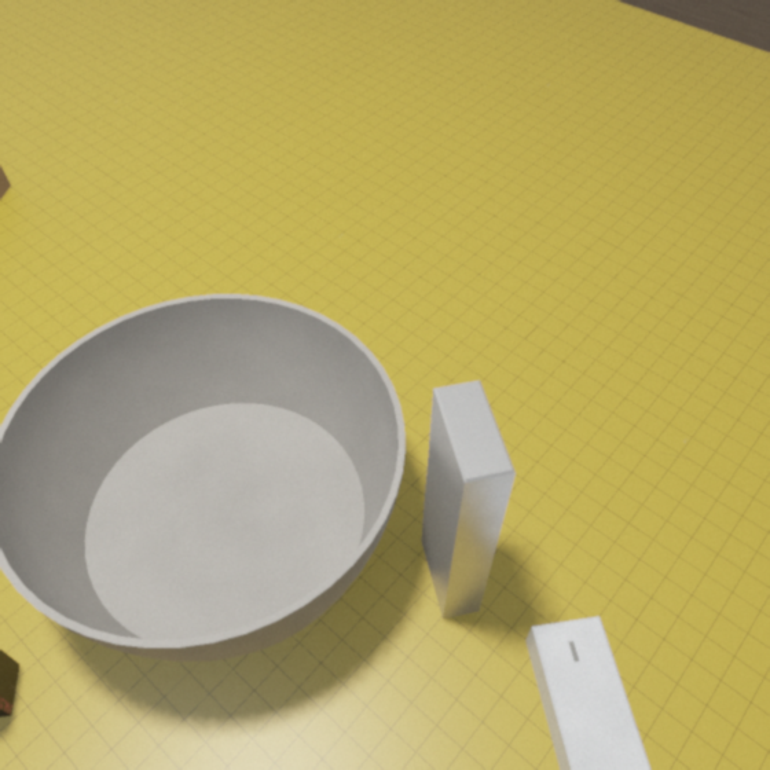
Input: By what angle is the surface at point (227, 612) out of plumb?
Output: ~90 deg
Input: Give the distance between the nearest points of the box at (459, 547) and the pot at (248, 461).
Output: ~9 mm
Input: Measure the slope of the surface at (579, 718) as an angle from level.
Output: ~0 deg
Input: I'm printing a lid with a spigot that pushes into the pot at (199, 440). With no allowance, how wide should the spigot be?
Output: ~150 mm
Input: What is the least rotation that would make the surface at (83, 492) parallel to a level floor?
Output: ~70 deg
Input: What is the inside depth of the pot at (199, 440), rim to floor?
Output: ~58 mm
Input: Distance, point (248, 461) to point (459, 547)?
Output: ~129 mm
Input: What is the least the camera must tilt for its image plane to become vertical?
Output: ~52 deg
